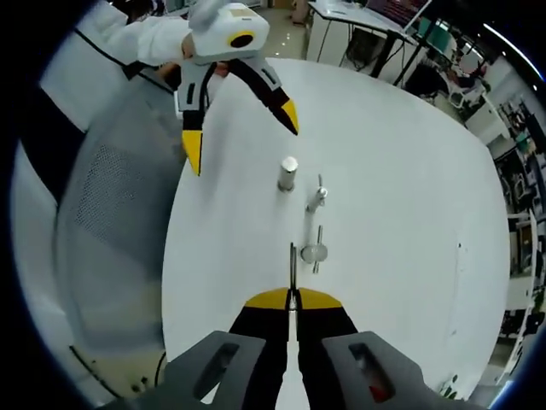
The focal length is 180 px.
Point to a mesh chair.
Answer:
(106, 222)

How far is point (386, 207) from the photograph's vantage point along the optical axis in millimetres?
272

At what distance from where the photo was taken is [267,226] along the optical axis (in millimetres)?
251

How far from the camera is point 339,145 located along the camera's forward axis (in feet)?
0.979

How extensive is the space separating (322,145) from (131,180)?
0.322 m

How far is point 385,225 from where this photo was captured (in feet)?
0.864

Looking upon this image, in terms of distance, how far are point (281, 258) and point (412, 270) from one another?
0.229m

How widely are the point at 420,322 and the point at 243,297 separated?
0.321 meters

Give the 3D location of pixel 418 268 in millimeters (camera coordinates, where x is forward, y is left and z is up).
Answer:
(245, -239, -104)

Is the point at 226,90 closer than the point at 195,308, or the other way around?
the point at 195,308

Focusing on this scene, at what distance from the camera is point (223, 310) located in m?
0.214

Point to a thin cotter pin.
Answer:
(293, 271)

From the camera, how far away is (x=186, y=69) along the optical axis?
12.7 cm

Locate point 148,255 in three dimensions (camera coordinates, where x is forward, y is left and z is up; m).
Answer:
(0.242, 0.233, -0.079)

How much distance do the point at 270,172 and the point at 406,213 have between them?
0.247 metres

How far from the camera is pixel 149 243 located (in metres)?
0.247

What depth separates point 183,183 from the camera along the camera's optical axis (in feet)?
0.855

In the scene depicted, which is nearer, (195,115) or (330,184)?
(195,115)

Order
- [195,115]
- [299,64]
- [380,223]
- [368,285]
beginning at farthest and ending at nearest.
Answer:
[299,64]
[380,223]
[368,285]
[195,115]
